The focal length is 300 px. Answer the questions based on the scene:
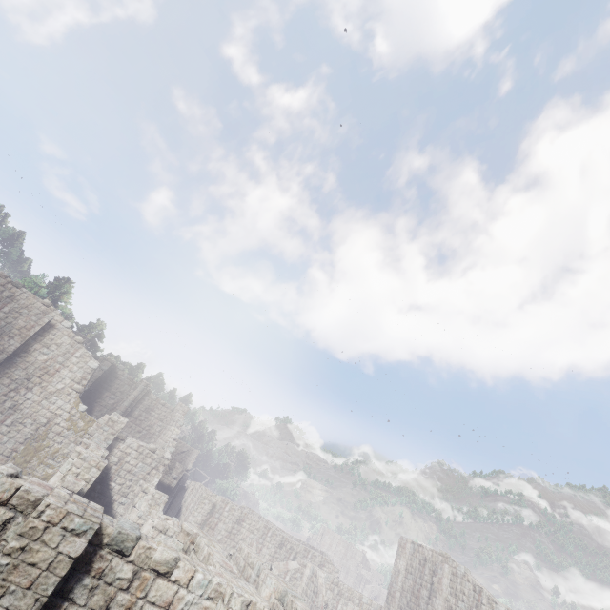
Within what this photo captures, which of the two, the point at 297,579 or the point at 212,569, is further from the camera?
the point at 297,579

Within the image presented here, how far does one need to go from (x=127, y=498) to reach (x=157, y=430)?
1056cm

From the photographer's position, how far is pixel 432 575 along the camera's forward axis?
27.6 m

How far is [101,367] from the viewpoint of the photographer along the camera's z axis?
31.3 meters

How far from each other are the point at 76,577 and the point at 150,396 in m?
30.0

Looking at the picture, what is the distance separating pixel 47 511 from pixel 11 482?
3.35 feet

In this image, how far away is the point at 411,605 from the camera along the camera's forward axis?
27.5 m

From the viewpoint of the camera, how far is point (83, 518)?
6.78 m

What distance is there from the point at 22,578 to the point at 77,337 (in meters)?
22.2

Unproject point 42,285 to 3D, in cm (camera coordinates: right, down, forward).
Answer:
(-4644, -346, 5394)

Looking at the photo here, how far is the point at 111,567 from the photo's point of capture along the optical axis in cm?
703

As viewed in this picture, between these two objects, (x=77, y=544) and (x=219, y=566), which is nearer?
(x=77, y=544)

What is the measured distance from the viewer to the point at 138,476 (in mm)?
23766

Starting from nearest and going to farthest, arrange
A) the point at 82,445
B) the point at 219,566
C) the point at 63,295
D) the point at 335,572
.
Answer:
the point at 219,566 → the point at 82,445 → the point at 335,572 → the point at 63,295

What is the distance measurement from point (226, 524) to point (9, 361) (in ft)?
72.7

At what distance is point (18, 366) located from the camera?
72.3 feet

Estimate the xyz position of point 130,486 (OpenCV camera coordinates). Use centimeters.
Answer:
(-1338, 1389, 2333)

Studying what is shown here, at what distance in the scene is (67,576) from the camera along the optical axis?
6.65m

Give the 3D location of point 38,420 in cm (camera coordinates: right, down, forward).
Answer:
(-1901, 826, 2177)

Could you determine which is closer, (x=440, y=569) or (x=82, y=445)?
(x=82, y=445)

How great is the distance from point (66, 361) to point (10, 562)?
21.5m

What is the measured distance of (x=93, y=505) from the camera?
7.69 m

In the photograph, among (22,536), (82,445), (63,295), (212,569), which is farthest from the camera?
(63,295)
